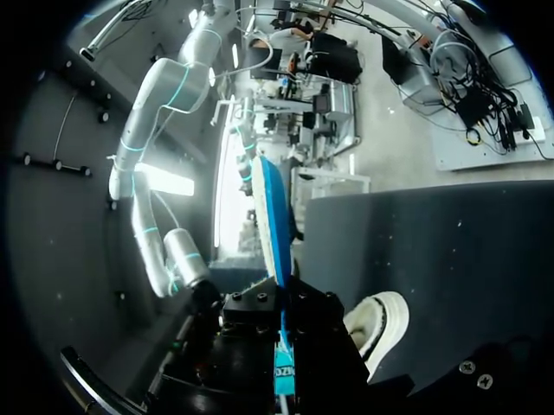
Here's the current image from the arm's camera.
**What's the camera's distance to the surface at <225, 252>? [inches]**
Depth: 211.4 in.

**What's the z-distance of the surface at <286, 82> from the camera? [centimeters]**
Roughly 188.1 cm.

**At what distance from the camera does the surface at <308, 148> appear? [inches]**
Looks like 128.1 in.

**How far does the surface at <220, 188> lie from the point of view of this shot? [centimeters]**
It's 501.2 cm away.

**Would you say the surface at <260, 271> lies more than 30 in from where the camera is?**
yes

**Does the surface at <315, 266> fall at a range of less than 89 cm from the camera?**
yes

